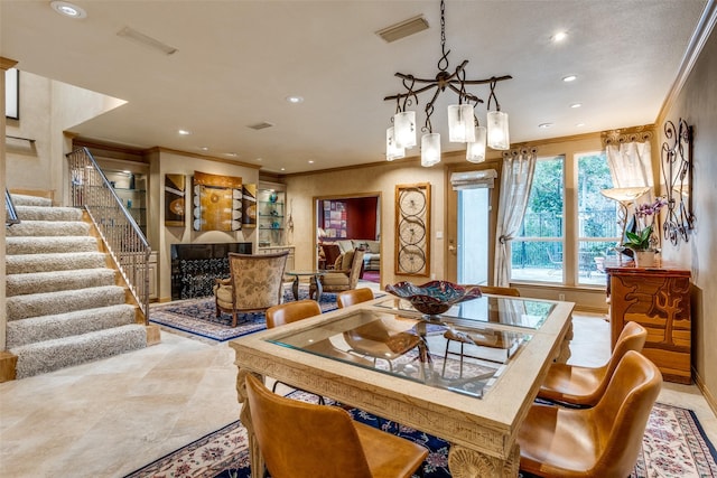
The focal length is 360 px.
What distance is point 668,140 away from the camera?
3926 millimetres

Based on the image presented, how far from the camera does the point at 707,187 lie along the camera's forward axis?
2.57 metres

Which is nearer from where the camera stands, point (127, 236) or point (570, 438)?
point (570, 438)

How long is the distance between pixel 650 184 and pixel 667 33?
2.70 m

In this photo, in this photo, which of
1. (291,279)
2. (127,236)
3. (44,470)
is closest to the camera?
(44,470)

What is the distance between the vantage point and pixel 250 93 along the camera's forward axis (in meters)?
3.71

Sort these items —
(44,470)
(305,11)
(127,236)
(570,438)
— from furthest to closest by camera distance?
1. (127,236)
2. (305,11)
3. (44,470)
4. (570,438)

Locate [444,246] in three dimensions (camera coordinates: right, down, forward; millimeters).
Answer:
(1547, 142, 6457)

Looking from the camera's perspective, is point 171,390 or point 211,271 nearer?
point 171,390

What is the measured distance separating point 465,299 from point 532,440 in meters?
0.77

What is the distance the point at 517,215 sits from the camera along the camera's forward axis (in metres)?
5.61

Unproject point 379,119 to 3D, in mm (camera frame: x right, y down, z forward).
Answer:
(262, -1513, 4516)

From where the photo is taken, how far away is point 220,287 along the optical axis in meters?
4.85

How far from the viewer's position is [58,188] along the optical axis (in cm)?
534

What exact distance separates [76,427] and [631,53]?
475cm

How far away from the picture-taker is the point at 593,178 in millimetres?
5234

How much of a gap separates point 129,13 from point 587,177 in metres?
5.71

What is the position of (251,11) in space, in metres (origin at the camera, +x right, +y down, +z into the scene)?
(-0.69, -1.47, 2.31)

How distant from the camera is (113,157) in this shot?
6031 millimetres

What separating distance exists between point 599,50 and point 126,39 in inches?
143

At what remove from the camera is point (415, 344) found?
168 centimetres

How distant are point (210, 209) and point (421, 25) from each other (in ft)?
17.6

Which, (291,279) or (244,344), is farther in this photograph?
(291,279)
